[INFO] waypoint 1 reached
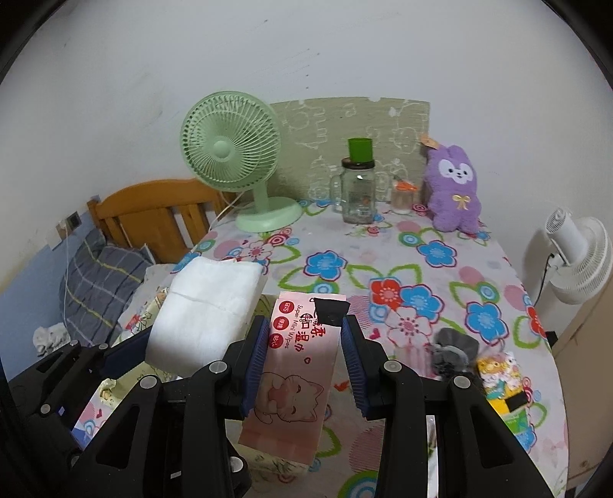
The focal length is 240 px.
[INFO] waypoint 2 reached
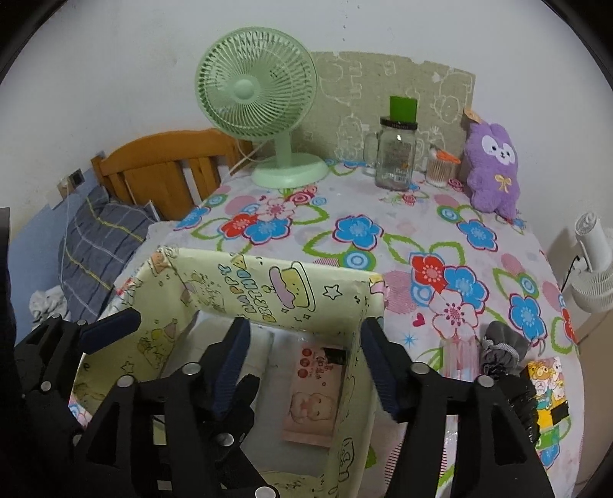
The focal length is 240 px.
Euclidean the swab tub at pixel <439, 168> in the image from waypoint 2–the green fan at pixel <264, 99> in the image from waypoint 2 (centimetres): 36.8
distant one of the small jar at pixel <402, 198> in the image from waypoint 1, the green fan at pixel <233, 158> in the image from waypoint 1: small jar
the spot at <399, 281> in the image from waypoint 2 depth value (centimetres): 26.8
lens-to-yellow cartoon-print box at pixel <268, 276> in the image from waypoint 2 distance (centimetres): 17.3
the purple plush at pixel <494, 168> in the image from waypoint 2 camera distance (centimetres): 32.7
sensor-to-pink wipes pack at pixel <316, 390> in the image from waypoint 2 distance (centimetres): 17.2
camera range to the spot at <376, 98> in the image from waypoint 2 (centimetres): 42.1
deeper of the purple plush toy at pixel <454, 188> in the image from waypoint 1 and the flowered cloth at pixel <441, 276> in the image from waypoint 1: purple plush toy
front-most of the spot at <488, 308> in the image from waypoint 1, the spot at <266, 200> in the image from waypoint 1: spot at <488, 308> in the image from waypoint 1
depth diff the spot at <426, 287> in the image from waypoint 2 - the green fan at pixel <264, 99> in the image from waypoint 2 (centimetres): -4.1
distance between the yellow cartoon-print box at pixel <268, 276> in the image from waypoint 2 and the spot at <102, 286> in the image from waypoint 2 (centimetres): 78.9
